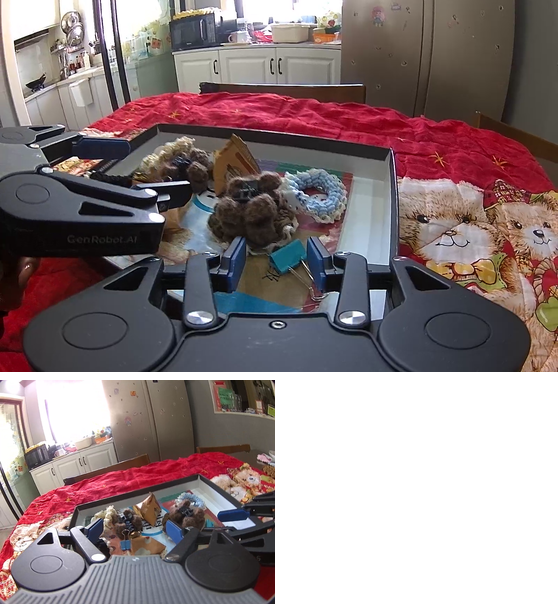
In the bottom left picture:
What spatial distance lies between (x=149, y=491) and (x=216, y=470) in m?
0.266

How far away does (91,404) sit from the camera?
162.6 centimetres

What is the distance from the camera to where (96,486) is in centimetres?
44.0

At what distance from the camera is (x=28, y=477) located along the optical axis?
59.44 inches

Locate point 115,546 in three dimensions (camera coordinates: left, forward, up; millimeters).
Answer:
(35, 206, -98)

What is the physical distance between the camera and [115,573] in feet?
0.159

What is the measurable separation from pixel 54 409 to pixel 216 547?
2.477 metres

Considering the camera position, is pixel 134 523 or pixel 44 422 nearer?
pixel 134 523

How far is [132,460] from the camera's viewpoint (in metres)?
0.637

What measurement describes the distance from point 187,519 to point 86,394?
225.9 cm

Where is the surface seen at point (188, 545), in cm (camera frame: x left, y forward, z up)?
(-3.3, 7.1, -3.6)

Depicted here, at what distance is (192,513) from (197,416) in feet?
4.818

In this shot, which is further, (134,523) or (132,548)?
(134,523)

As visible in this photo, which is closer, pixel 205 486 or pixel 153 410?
pixel 205 486

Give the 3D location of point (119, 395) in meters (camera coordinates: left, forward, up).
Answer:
(0.169, 0.995, 0.923)

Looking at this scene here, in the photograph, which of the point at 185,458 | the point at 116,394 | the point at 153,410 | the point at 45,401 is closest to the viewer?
the point at 185,458

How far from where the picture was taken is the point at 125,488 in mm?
384

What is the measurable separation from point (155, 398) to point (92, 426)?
1161 millimetres

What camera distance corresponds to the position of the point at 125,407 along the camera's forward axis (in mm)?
1071

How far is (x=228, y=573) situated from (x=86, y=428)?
219.0 cm

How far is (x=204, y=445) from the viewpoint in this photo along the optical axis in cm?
126.8

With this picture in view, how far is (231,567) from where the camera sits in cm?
4.1

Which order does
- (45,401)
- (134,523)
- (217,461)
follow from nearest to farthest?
(134,523), (217,461), (45,401)
